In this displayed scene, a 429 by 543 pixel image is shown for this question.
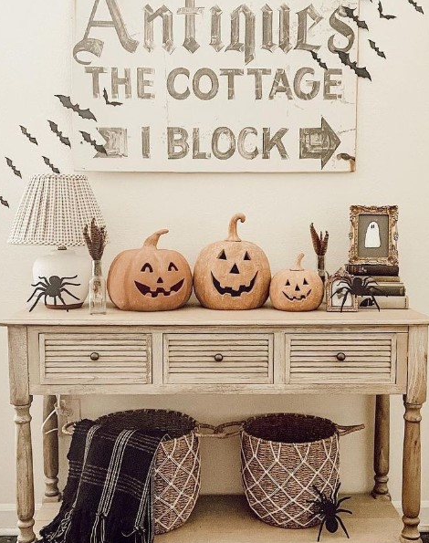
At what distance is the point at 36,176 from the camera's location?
2.10 m

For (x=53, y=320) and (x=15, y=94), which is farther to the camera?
(x=15, y=94)

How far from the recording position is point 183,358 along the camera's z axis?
1.96 meters

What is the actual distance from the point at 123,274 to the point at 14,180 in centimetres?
66

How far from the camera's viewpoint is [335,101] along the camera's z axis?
236 centimetres

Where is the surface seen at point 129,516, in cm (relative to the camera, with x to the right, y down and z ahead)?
(-28, 79, 200)

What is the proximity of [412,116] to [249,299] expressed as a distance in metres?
0.98

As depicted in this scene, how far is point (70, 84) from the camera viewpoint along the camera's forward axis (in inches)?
92.1

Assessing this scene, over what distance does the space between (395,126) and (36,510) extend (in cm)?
201

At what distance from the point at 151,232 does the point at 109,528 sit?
1.07 metres

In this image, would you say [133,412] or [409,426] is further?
[133,412]

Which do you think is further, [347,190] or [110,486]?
[347,190]

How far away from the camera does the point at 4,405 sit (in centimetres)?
247

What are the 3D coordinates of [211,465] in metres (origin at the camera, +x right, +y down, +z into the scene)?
(-0.01, 0.78, 2.48)

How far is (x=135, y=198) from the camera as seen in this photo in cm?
240

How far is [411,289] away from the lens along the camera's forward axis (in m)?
2.44

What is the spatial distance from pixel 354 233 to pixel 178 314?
72 cm

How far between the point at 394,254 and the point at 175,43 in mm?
1132

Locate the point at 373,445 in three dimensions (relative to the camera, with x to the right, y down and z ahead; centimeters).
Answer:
(64, 70, 249)

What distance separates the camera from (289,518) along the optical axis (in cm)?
213

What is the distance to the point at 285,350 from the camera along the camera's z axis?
1.97 metres
